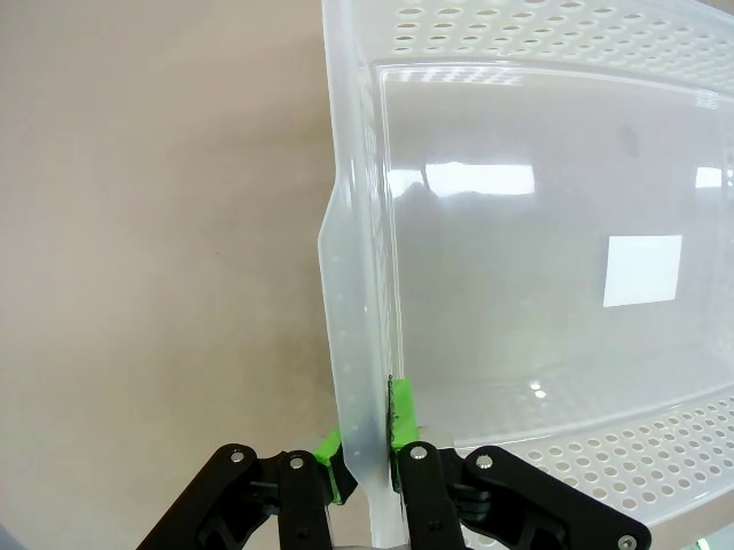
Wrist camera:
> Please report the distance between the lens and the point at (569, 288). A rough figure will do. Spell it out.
One hundred eighty millimetres.
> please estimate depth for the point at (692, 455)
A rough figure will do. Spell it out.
One hundred sixty-one millimetres.
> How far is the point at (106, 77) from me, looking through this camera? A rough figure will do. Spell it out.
One hundred sixty-one millimetres.
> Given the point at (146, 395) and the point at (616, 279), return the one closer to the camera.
The point at (616, 279).
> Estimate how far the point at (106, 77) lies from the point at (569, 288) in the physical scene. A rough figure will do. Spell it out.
Two hundred forty-nine millimetres.
